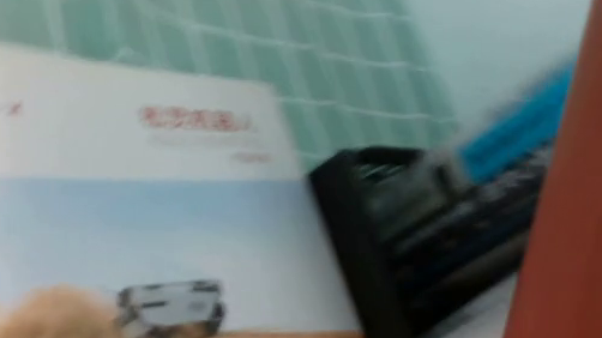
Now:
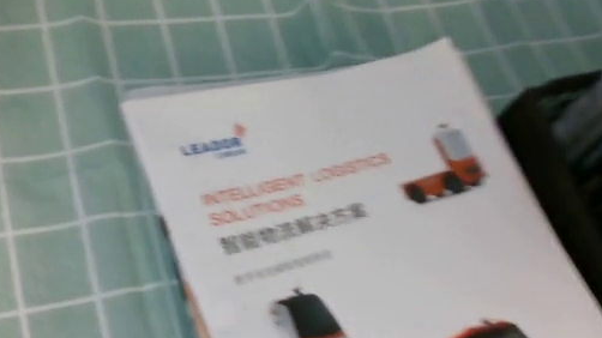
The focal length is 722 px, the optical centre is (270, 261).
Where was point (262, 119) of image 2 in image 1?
[1, 98]
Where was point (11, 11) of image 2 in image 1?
out of view
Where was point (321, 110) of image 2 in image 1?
[90, 111]
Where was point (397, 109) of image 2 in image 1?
[187, 137]
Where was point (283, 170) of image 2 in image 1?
[16, 176]
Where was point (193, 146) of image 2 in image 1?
out of view
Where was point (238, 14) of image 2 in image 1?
out of view
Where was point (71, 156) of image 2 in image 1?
out of view
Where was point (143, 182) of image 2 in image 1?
out of view
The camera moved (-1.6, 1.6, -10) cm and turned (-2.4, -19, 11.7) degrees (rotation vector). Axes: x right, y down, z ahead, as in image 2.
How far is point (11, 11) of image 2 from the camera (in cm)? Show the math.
In image 1: out of view, so can't triangulate
Depth: about 47.8 cm
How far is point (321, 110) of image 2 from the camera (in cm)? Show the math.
In image 1: (90, 111)
Lens distortion: small
Corrected for the turn = (90, 111) rotated by (2.4, 19, -11.7) degrees = (302, 99)
Disparity in x = 302 - 321 = -19 px
Pixels from centre = 302 - 270 = 32 px
Depth = (focal length * move right - pixels from centre * move ahead) / disparity = (722 * (-1.6) - 32 * (-10)) / (-19) = (-1155.2 - (-320)) / (-19) = -835.2 / (-19) = 44.0 cm
